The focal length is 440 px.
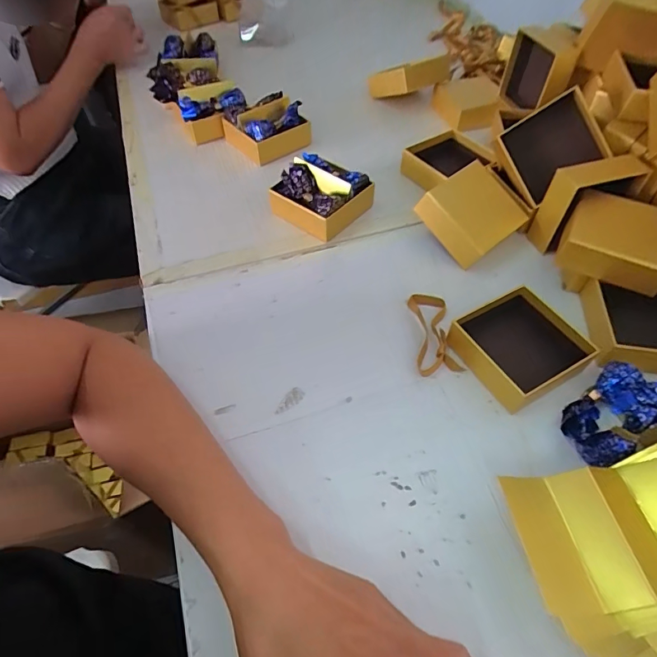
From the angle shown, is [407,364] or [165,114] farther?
[165,114]

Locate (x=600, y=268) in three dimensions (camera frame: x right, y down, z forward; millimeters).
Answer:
(249, -54, 404)

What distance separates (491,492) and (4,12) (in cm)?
129.0

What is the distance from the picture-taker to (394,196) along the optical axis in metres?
0.547

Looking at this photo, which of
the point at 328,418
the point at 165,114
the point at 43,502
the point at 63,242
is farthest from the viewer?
the point at 63,242

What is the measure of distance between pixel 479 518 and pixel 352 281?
0.249 m

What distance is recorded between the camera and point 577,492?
0.960 ft

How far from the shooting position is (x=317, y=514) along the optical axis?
31.9 centimetres

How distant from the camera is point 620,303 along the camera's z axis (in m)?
0.438

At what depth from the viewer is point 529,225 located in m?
0.486

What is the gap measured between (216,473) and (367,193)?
34.7cm

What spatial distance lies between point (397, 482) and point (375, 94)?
552 millimetres

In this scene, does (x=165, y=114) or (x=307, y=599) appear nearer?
(x=307, y=599)

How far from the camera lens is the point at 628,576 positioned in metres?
0.264

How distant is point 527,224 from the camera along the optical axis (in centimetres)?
48.3

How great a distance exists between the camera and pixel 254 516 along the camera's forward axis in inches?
10.89

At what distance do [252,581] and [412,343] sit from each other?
0.784 feet

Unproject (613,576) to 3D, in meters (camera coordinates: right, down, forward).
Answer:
(0.170, 0.148, 0.265)

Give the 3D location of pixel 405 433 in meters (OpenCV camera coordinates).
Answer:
(0.062, 0.085, 0.357)

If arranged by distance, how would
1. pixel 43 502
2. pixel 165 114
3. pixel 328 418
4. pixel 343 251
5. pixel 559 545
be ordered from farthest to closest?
pixel 165 114
pixel 43 502
pixel 343 251
pixel 328 418
pixel 559 545

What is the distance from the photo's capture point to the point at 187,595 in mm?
289

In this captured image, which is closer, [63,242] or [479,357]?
[479,357]

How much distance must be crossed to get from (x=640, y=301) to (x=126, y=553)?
769 mm
